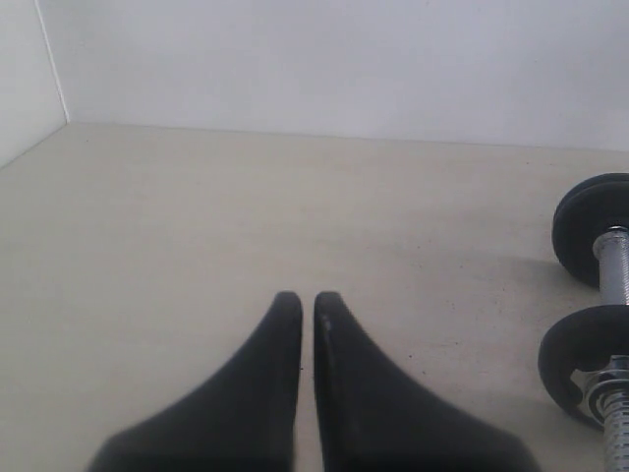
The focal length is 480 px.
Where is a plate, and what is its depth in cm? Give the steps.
Location: (595, 229)
Opposite edges: (590, 178), (590, 285)
Apparent size = 285 - 178 = 107 px
Physical size ≈ 8.7 cm
Distance = focal length × physical size / apparent size = 480 × 8.7 / 107 = 39.0 cm
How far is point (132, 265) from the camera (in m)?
0.417
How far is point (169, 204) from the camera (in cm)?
50.6
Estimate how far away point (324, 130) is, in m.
0.667
